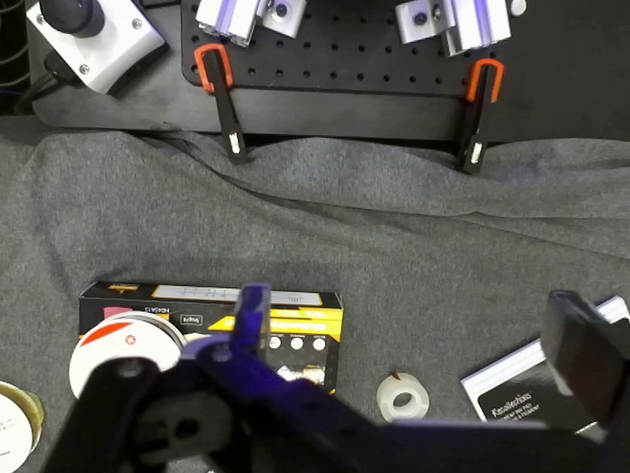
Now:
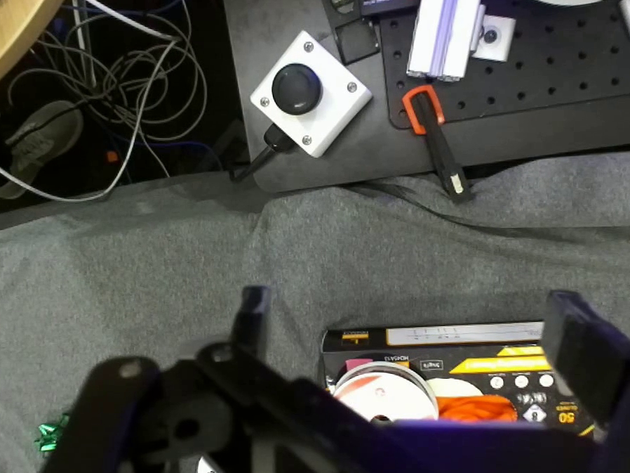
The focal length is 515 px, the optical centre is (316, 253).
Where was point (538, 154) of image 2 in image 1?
[317, 133]
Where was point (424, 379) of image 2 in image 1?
[182, 333]
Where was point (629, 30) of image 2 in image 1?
[401, 34]
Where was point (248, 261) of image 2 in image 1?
[15, 195]
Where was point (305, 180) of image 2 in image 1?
[90, 118]
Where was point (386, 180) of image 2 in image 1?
[174, 134]
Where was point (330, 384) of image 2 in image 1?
[85, 330]
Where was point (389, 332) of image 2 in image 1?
[160, 287]
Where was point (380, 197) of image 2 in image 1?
[165, 148]
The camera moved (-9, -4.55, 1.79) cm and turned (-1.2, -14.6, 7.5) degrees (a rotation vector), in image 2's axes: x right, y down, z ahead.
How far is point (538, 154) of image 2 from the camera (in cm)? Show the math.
Match in image 1: (317, 133)
Lens distortion: small
With the camera's turn undone = (317, 133) rotated by (1.2, 14.6, -7.5) degrees = (434, 110)
Parallax in x = 434 - 538 = -104 px
Pixels from centre = 434 - 316 = 118 px
Depth = (focal length · move right - pixels from centre · move ahead) / parallax = (515 · (-9) - 118 · 1.79) / (-104) = (-4635 - 211.22) / (-104) = -4846.22 / (-104) = 46.6 cm
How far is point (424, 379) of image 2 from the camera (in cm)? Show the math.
Match in image 1: (182, 333)
Lens distortion: small
With the camera's turn undone = (182, 333) rotated by (1.2, 14.6, -7.5) degrees = (326, 328)
Parallax in x = 326 - 424 = -98 px
Pixels from centre = 326 - 316 = 10 px
Depth = (focal length · move right - pixels from centre · move ahead) / parallax = (515 · (-9) - 10 · 1.79) / (-98) = (-4635 - 17.9) / (-98) = -4652.9 / (-98) = 47.5 cm
